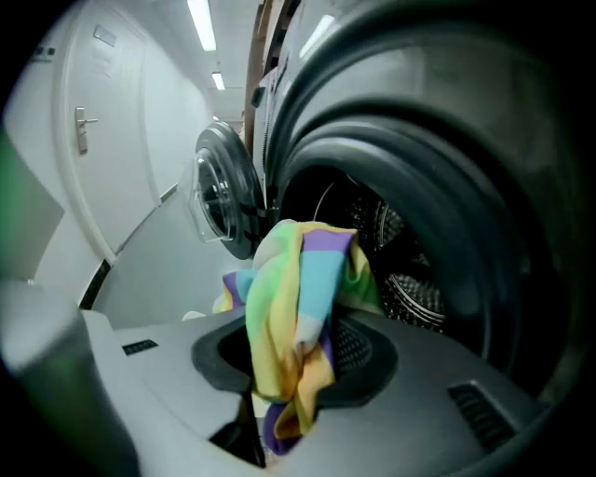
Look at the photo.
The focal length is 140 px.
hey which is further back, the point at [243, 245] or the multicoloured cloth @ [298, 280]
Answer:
point at [243, 245]
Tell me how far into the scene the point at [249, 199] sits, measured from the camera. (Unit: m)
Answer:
0.302
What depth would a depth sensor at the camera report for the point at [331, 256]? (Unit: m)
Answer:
0.091
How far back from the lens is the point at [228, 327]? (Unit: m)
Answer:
0.061
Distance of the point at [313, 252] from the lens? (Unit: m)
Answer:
0.096
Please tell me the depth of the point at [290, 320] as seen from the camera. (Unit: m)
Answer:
0.070
